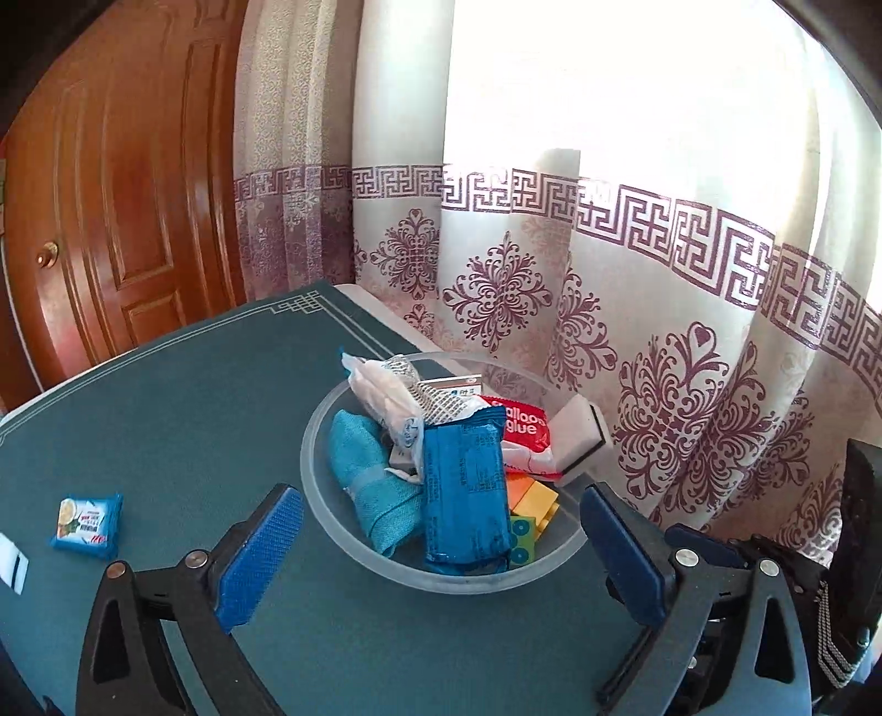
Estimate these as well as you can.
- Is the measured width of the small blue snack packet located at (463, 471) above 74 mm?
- No
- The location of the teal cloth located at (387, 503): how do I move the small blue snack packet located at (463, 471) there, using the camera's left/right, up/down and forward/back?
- Left: 44 mm / down: 21 mm / forward: 3 mm
